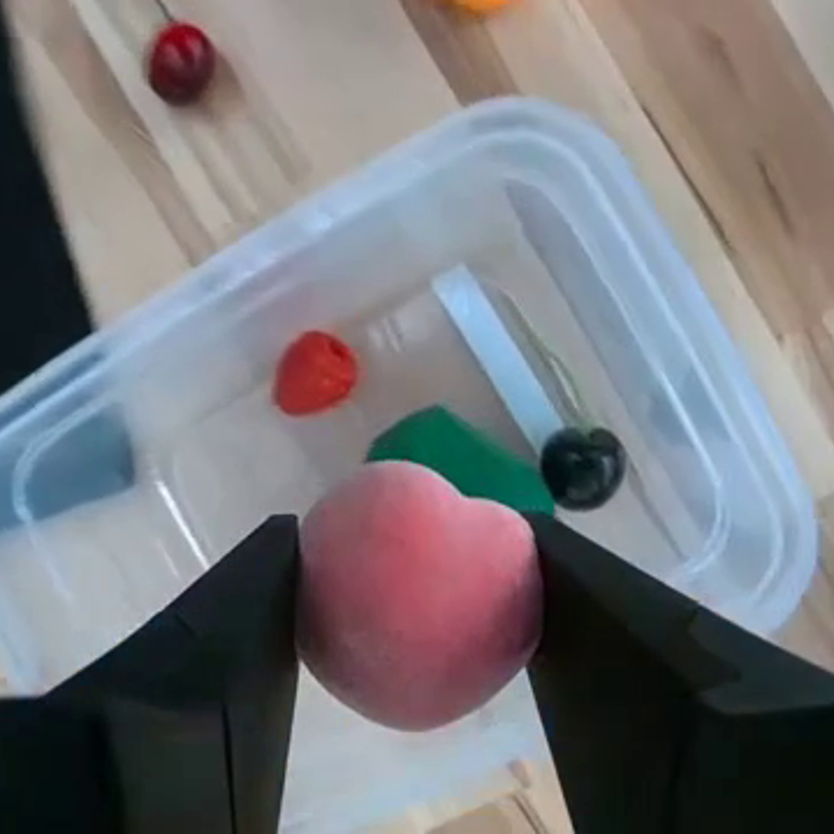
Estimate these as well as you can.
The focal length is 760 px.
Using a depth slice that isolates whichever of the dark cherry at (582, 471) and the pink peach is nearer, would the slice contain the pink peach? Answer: Yes.
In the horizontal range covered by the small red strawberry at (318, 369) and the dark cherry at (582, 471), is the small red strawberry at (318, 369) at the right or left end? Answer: Left.
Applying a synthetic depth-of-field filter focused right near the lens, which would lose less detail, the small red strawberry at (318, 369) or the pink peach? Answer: The pink peach.
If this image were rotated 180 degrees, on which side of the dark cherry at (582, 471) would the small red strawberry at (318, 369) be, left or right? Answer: Right.
